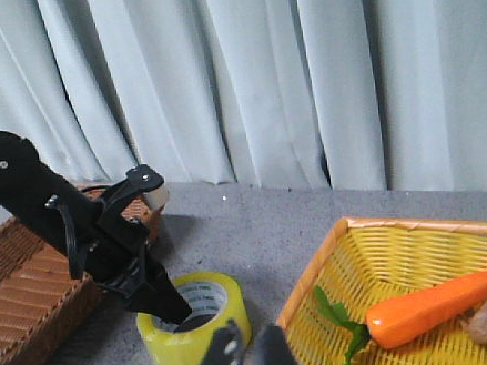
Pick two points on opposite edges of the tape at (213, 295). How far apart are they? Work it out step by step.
Real span ≈ 10.5 cm
Edges: (148, 349), (240, 294)
Span in pixels = √((240 − 148)² + (349 − 294)²) = 107 px
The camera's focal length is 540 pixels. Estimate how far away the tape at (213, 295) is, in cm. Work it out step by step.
Depth = focal length × real span ÷ span in pixels = 540 × 10.5 ÷ 107 = 53.0 cm
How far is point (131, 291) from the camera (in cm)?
49.0
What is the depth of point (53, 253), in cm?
77.5
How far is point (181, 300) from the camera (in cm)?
54.1
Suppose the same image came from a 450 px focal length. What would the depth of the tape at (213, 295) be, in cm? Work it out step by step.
Depth = focal length × real span ÷ span in pixels = 450 × 10.5 ÷ 107 = 44.2 cm
